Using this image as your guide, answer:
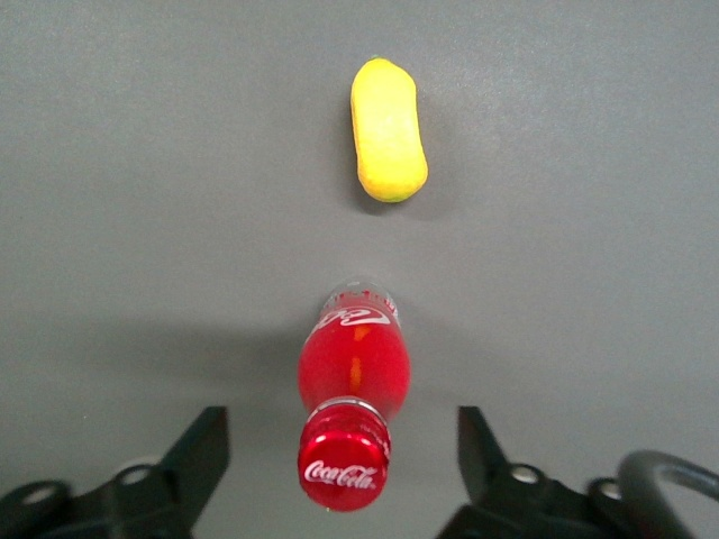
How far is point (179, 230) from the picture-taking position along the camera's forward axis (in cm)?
29.5

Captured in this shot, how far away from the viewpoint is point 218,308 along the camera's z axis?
0.994ft

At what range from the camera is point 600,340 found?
1.021ft

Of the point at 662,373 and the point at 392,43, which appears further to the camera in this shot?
the point at 662,373

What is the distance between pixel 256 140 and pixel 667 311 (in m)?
0.314

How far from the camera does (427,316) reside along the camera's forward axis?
30.6cm

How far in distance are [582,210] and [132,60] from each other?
0.319m

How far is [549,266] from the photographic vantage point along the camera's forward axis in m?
0.304

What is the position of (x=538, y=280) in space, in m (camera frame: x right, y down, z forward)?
(0.123, 0.007, 0.305)

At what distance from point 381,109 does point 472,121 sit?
8.0cm

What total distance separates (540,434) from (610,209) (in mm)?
170

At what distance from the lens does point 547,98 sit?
11.36 inches

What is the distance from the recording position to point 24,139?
0.286 m

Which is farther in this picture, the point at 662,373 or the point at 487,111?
the point at 662,373

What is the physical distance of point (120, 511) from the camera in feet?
0.279

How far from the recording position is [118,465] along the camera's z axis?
0.317 metres

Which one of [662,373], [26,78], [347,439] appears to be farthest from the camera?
[662,373]

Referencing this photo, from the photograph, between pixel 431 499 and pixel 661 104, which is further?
pixel 431 499

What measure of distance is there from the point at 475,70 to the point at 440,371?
0.683 feet

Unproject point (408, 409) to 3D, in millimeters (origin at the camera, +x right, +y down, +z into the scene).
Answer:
(32, 102, 315)

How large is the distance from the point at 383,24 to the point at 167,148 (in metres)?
0.165

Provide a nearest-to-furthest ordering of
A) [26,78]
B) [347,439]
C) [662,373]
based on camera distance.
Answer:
[347,439] < [26,78] < [662,373]

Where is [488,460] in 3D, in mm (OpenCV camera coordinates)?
(30, 47, 106)
